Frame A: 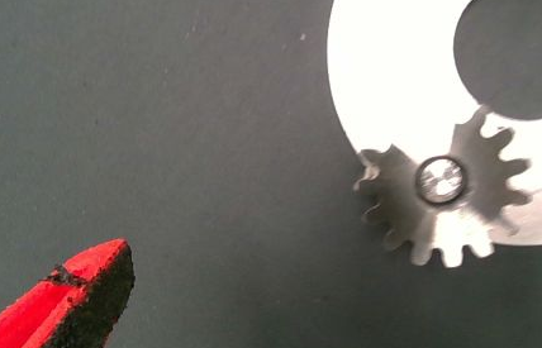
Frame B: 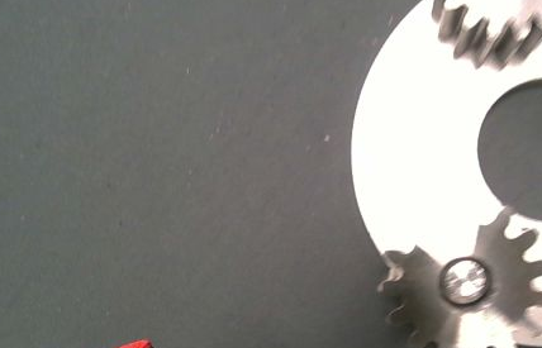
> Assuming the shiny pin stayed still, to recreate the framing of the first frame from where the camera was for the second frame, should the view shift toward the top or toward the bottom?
toward the bottom
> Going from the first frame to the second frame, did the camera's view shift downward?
no
